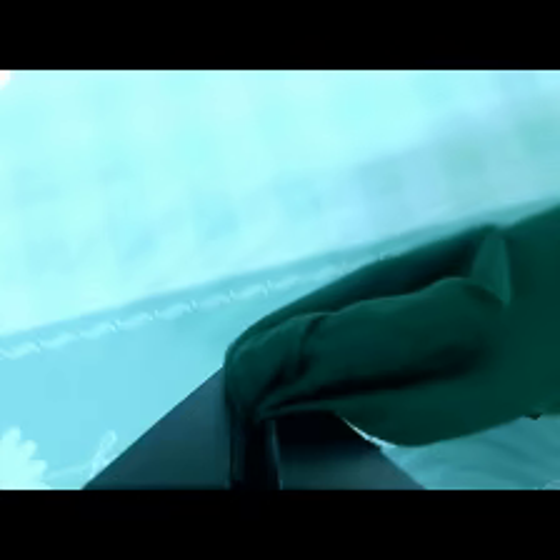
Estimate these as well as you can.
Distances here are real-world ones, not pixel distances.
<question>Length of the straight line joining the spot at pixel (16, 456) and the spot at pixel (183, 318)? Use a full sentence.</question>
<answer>The distance separating the spot at pixel (16, 456) and the spot at pixel (183, 318) is roughly 18.9 cm.</answer>
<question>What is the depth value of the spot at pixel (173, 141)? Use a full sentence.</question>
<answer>The z-distance from the camera to the spot at pixel (173, 141) is 58.8 cm.</answer>
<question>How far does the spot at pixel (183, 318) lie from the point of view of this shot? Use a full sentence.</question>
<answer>From where the picture was taken, the spot at pixel (183, 318) is about 54.1 cm away.</answer>
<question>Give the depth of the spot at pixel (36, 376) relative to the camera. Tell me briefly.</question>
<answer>The depth of the spot at pixel (36, 376) is 53.9 cm.</answer>
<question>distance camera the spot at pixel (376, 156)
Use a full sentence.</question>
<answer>The spot at pixel (376, 156) lies at roughly 57.5 cm from the camera.</answer>
